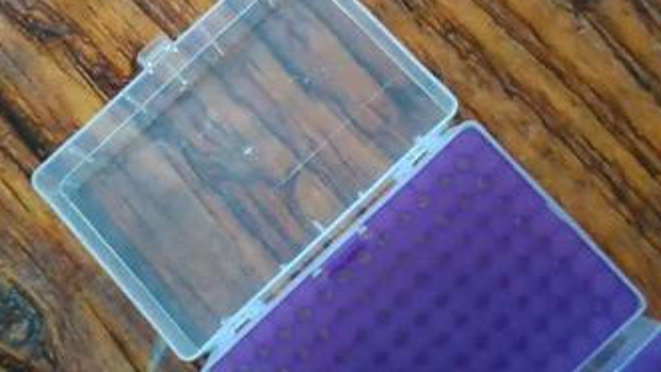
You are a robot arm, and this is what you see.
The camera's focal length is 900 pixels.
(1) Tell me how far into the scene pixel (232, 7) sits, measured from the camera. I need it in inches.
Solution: Approximately 12.9 inches.
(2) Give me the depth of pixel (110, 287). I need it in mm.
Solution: 332 millimetres or so.
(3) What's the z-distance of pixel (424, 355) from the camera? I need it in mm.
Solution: The camera is 294 millimetres from pixel (424, 355).
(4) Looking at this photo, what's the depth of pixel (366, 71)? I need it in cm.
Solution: Somewhere near 33.5 centimetres.
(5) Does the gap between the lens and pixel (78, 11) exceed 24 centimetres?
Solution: Yep.
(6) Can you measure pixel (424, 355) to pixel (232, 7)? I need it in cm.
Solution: About 14.1 centimetres, straight-line.
